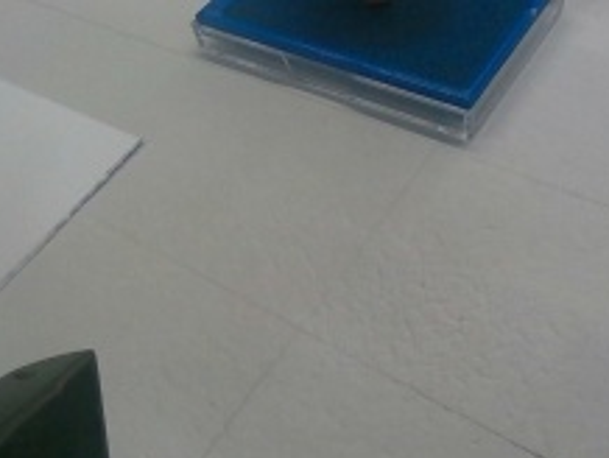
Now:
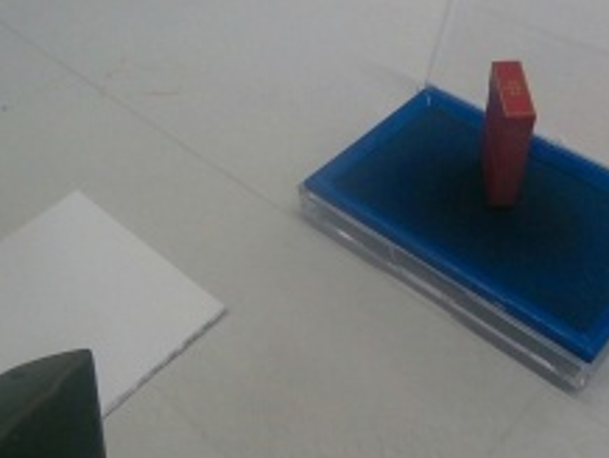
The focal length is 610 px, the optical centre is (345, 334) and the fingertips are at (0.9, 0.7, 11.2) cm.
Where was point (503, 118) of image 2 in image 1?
out of view
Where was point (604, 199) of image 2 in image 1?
out of view
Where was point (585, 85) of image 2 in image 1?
out of view
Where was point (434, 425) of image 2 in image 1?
[341, 193]
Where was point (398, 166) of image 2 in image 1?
out of view
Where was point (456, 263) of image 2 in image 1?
[345, 54]
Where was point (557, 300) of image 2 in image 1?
[436, 65]
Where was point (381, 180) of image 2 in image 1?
[270, 1]
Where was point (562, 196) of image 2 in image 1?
out of view
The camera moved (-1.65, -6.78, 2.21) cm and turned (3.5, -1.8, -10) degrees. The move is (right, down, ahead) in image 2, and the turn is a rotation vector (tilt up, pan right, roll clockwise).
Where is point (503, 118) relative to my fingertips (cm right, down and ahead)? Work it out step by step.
Match in image 1: out of view, so can't triangulate
Estimated depth ~ 20.7 cm
Right of the camera = (x - centre x) * depth / focal length = (503 - 345) * 20.7 / 610 = 5.4 cm
Down from the camera = (y - centre y) * depth / focal length = (118 - 334) * 20.7 / 610 = -7.3 cm
Offset = (right, down, depth) - fingertips = (5.4, -7.3, 20.7) - (0.9, 0.7, 11.2) = (4.5, -8.0, 9.5) cm
Would the fingertips close on that exact spot? no
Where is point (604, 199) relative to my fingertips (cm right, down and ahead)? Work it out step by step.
Match in image 1: out of view, so can't triangulate
Estimated depth ~ 23.8 cm
Right of the camera = (x - centre x) * depth / focal length = (604 - 345) * 23.8 / 610 = 10.1 cm
Down from the camera = (y - centre y) * depth / focal length = (199 - 334) * 23.8 / 610 = -5.3 cm
Offset = (right, down, depth) - fingertips = (10.1, -5.3, 23.8) - (0.9, 0.7, 11.2) = (9.2, -6.0, 12.6) cm
Would the fingertips close on that exact spot? no
